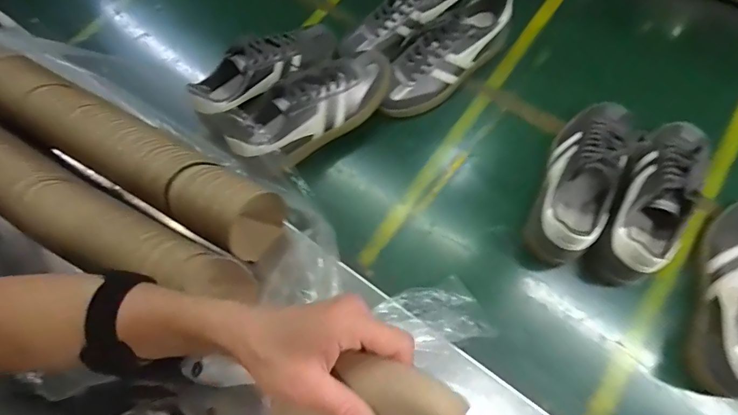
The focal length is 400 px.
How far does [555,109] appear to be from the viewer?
0.705 meters

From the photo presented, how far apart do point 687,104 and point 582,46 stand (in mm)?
220

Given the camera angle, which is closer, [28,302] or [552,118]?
[28,302]

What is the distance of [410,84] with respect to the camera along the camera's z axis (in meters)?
0.630

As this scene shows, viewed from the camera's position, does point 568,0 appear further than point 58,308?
Yes

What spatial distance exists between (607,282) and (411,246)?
0.277 m

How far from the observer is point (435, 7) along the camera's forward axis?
0.660 meters

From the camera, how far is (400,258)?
57.8 cm

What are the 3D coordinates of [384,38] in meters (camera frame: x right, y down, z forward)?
(0.027, -0.283, 0.675)

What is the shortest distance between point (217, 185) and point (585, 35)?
714 mm

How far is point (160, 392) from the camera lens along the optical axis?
0.480 m

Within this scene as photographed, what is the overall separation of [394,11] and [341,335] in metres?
0.566

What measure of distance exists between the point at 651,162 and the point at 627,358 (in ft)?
0.859

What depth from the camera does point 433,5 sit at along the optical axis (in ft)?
2.163

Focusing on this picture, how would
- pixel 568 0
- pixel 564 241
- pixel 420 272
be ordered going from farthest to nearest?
pixel 568 0 → pixel 420 272 → pixel 564 241

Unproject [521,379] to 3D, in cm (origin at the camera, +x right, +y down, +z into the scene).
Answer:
(19.3, 21.7, 51.0)

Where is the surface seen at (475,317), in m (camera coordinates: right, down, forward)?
(0.135, 0.139, 0.509)

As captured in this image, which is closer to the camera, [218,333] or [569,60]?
[218,333]

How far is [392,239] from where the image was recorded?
23.18 inches

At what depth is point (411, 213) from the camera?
61.6 centimetres

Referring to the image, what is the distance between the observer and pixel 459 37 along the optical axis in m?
0.606

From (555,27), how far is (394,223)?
468 millimetres

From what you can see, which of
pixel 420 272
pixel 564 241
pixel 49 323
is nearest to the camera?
pixel 49 323
